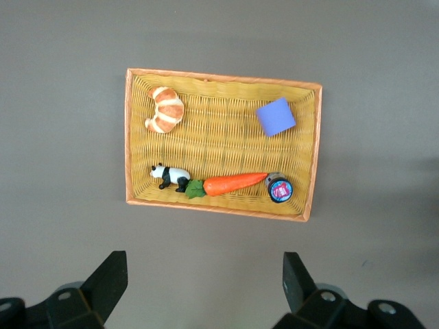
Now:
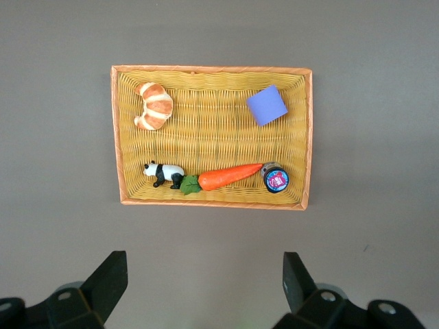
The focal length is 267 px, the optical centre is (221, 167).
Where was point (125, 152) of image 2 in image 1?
[133, 153]
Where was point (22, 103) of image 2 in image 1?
[37, 99]
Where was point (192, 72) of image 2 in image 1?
[205, 79]
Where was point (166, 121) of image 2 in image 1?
[176, 125]
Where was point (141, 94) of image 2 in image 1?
[154, 97]
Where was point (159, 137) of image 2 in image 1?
[168, 140]
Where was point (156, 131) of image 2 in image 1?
[165, 135]
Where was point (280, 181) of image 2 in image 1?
[284, 192]
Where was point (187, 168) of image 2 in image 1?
[193, 172]
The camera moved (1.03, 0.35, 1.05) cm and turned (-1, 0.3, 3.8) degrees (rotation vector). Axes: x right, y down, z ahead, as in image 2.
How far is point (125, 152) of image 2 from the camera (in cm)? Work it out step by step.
Same point in image 1: (133, 153)
Lens distortion: small
Corrected for the turn = (133, 153) rotated by (1, -0.3, -3.8) degrees = (130, 154)
Parallax in x = 130 − 125 = 5 px, too small to triangulate
Depth ≈ 56.4 cm
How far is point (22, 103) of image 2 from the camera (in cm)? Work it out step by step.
Same point in image 1: (37, 99)
Lens distortion: small
Corrected for the turn = (37, 99) rotated by (1, -0.3, -3.8) degrees = (30, 106)
Parallax in x = 30 − 22 = 8 px, too small to triangulate
Depth ≈ 59.6 cm
